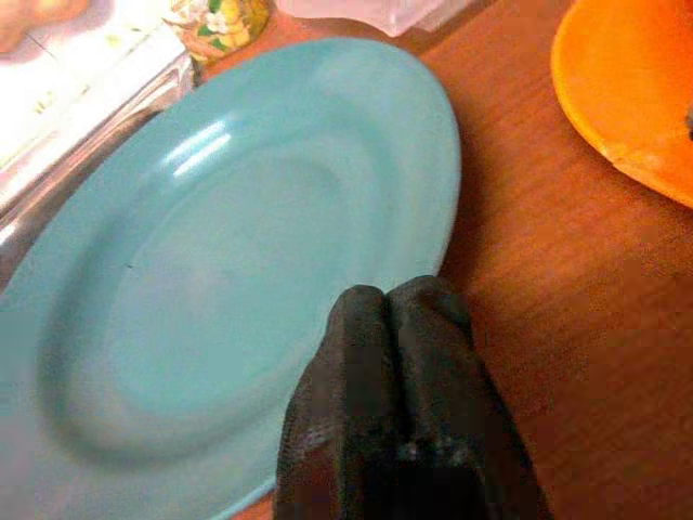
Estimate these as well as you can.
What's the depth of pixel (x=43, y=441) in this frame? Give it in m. 0.16 metres
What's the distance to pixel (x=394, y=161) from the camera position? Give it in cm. 16 centimetres
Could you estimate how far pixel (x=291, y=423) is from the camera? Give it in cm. 7 centimetres
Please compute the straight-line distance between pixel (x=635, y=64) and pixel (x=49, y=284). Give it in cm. 27 centimetres
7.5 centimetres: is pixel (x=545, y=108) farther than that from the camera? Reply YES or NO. YES
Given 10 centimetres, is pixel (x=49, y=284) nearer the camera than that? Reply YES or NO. NO
